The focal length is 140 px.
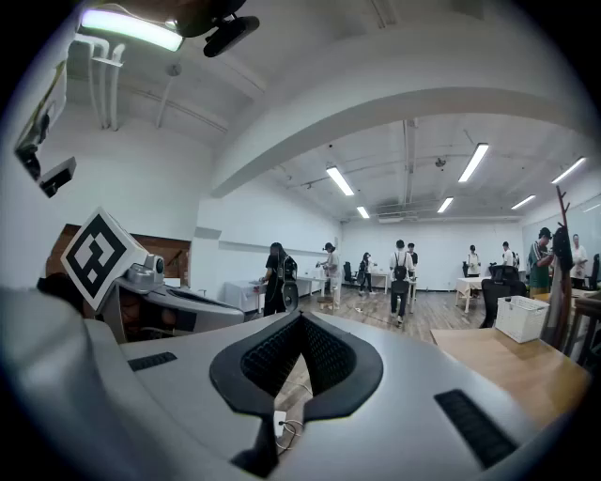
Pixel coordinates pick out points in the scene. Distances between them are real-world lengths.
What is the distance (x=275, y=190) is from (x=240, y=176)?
1.95 metres

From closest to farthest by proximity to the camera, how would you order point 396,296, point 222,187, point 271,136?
point 271,136 → point 222,187 → point 396,296

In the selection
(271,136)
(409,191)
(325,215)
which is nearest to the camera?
(271,136)

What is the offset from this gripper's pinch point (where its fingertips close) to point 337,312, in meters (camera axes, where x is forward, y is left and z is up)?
(3.163, -0.890, -1.696)

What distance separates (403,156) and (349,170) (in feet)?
4.35

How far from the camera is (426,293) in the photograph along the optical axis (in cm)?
440.8

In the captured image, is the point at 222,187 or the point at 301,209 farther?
the point at 301,209

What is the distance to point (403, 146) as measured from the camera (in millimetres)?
2232

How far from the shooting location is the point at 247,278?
2.77 m

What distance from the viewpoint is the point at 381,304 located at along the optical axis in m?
3.71

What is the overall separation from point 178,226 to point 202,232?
0.36 meters

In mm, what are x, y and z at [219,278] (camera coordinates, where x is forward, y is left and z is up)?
(2280, 1468, -650)

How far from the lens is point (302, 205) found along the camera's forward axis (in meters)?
4.31

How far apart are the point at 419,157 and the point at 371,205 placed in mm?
2947

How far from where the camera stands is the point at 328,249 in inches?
143.70

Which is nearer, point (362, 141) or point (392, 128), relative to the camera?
point (392, 128)

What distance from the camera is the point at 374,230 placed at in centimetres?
598.3

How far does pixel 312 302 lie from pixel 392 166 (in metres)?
4.35

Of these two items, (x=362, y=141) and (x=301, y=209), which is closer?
(x=362, y=141)

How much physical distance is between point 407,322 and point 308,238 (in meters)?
3.48

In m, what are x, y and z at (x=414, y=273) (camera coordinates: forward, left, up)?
(3.110, -2.944, -0.835)

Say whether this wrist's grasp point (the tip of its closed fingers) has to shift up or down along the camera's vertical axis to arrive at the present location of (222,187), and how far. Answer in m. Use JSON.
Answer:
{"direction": "up", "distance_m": 0.810}

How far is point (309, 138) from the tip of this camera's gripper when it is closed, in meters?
1.19

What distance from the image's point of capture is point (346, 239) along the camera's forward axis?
6718 mm

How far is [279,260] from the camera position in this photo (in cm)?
207.2

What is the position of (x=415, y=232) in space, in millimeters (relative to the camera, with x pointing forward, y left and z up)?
(4969, -4694, 392)

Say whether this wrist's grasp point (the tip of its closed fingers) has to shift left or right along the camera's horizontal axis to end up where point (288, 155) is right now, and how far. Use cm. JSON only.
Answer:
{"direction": "left", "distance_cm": 11.1}
